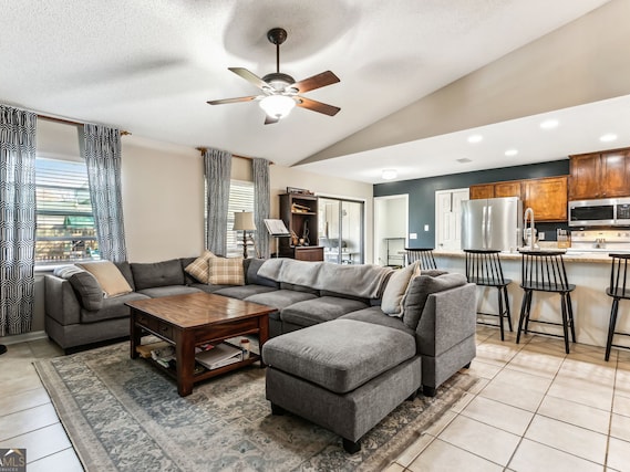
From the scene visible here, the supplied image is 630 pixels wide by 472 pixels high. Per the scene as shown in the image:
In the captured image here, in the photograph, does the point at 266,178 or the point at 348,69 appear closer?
the point at 348,69

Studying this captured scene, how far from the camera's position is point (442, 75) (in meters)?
4.08

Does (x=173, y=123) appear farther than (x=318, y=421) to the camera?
Yes

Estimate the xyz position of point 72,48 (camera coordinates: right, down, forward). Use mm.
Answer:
(-2061, -1598, 2740)

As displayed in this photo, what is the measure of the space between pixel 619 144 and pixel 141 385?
22.0 feet

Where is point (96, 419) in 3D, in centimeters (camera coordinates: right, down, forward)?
(-136, 115, 202)

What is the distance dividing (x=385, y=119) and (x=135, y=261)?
4.11m

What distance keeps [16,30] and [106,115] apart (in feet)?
4.37

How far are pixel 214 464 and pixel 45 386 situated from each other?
1.76m

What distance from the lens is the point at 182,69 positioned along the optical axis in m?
3.24

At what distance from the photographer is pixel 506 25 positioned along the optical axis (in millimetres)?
3370

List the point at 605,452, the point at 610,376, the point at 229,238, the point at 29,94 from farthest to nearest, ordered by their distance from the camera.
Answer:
the point at 229,238, the point at 29,94, the point at 610,376, the point at 605,452

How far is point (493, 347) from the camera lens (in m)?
3.37

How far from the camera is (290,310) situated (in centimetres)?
315

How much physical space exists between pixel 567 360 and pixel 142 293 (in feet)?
14.5

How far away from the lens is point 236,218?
5008mm

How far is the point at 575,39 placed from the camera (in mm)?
3441

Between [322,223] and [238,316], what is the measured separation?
16.3ft

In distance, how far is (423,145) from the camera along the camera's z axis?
4839 mm

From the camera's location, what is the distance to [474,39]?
11.5ft

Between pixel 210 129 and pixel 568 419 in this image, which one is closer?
pixel 568 419

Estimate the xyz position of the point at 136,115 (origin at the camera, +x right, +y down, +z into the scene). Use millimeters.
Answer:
(-2169, -1466, 3931)

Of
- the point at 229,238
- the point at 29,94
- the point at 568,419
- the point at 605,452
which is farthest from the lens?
the point at 229,238
